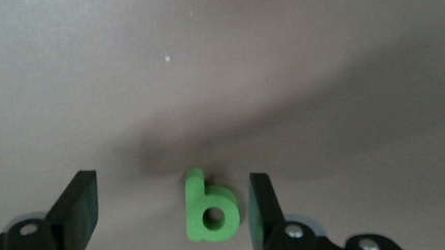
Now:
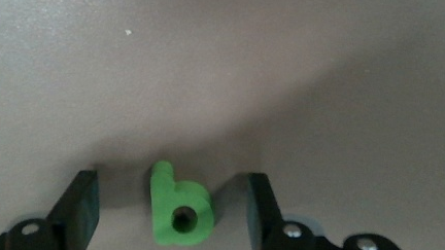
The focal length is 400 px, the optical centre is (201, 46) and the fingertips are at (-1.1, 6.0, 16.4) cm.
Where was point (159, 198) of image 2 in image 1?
[191, 200]
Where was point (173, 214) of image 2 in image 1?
[204, 214]
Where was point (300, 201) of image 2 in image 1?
[315, 199]
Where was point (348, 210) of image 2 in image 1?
[359, 208]
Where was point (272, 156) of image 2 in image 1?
[291, 157]
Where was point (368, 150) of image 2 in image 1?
[377, 151]
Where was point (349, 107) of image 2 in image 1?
[360, 110]
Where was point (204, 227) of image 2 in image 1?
[231, 225]
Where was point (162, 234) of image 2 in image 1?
[194, 231]
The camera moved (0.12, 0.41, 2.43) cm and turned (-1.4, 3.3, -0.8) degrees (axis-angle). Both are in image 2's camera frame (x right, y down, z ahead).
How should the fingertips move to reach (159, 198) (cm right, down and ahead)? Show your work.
Match in image 1: (191, 200)
Lens distortion: small
With the camera's turn undone = (191, 200) rotated by (1.4, -3.3, 0.8) degrees = (166, 189)
Parallax in y = 189 − 198 = -9 px, too small to triangulate
Depth by eye ≈ 15.2 cm
Right of the camera = (x − centre x) × depth ÷ focal length = (159 − 201) × 15.2 ÷ 400 = -1.6 cm
Down from the camera = (y − centre y) × depth ÷ focal length = (198 − 46) × 15.2 ÷ 400 = 5.8 cm
From the fingertips = (right, down, depth) − fingertips = (-1.6, 5.8, 15.2) − (-1.1, 6.0, 16.4) = (-0.5, -0.2, -1.2) cm
Between the fingers? yes
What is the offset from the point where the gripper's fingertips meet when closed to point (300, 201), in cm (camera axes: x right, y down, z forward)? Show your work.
Match in image 1: (315, 199)
Lens distortion: small, but the point shifts too little to triangulate reliably
Depth by eye ≈ 16.0 cm
Right of the camera = (x − centre x) × depth ÷ focal length = (300 − 201) × 16.0 ÷ 400 = 4.0 cm
Down from the camera = (y − centre y) × depth ÷ focal length = (201 − 46) × 16.0 ÷ 400 = 6.2 cm
From the fingertips = (right, down, depth) − fingertips = (4.0, 6.2, 16.0) − (-1.1, 6.0, 16.4) = (5.1, 0.2, -0.4) cm
Between the fingers? no
